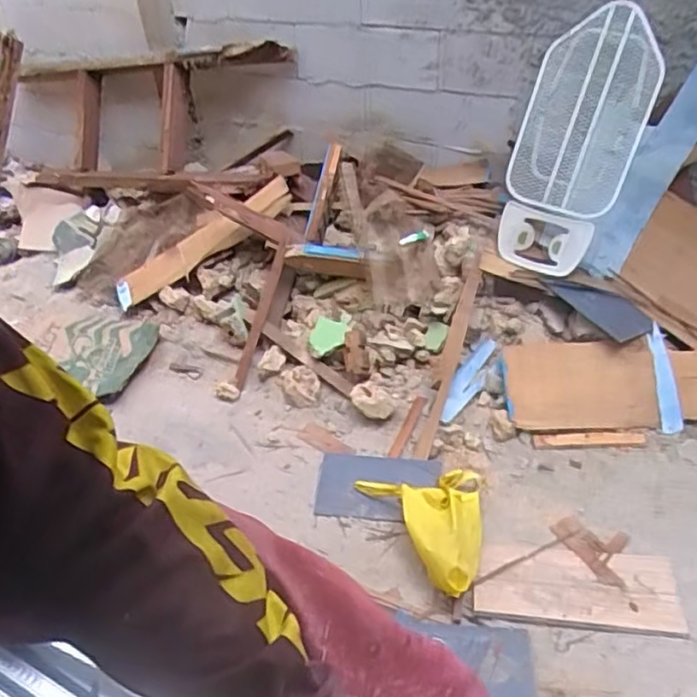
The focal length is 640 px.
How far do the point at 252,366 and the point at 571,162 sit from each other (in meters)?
1.273

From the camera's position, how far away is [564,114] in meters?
2.117

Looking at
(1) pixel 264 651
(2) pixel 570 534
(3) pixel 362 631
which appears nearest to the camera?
(1) pixel 264 651

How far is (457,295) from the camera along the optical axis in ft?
6.918

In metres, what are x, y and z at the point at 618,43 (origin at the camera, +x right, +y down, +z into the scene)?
(0.863, -0.975, 2.055)

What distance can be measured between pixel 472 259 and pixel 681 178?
70.9 centimetres

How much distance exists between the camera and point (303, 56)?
8.208 ft

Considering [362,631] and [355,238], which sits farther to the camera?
[355,238]

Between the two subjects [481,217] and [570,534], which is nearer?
[570,534]

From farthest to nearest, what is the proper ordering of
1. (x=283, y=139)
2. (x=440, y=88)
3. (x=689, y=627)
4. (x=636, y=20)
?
(x=283, y=139) → (x=440, y=88) → (x=636, y=20) → (x=689, y=627)

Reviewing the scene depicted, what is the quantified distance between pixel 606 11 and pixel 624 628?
1.794 metres

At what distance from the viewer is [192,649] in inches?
14.84

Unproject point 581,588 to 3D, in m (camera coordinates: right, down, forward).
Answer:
(0.556, 0.574, 1.537)

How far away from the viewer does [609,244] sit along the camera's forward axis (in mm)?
2123

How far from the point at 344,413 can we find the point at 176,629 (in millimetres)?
1689

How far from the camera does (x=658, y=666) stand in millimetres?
1368

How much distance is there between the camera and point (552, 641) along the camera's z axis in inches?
56.64

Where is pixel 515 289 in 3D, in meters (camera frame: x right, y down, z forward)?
(0.541, -0.192, 2.085)

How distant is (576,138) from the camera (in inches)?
82.63

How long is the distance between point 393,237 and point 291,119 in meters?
0.766

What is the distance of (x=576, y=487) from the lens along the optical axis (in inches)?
69.81

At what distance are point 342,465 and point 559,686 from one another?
79.3cm

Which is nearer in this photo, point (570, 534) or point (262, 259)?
point (570, 534)
